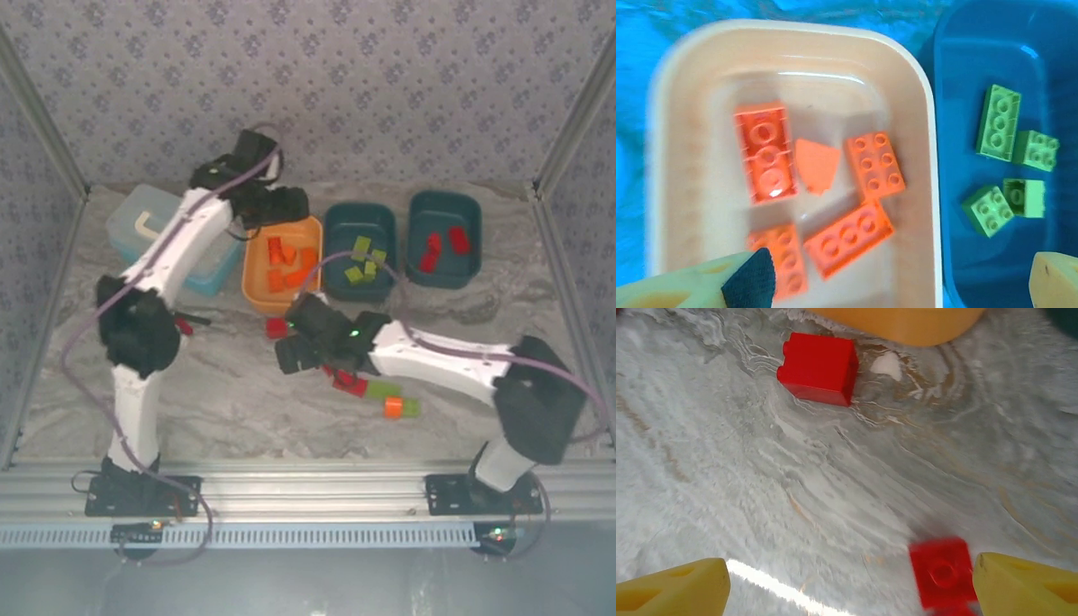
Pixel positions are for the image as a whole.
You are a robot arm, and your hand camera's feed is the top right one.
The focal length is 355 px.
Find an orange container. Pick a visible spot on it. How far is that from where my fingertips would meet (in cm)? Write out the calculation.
Where the fingertips would meet: at (899, 271), depth: about 9.3 cm
Orange container: at (930, 193), depth: about 23.2 cm
Forward = object depth - fingertip depth = 23.2 - 9.3 = 13.9 cm
Right of the fingertips: about 2.3 cm
Down from the fingertips: about 0.0 cm
Distance = sqrt(forward^2 + right^2 + down^2) = sqrt(13.9^2 + 2.3^2 + 0.0^2) = 14.1 cm
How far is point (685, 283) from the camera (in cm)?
7.2
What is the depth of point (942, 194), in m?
0.230
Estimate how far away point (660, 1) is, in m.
0.245
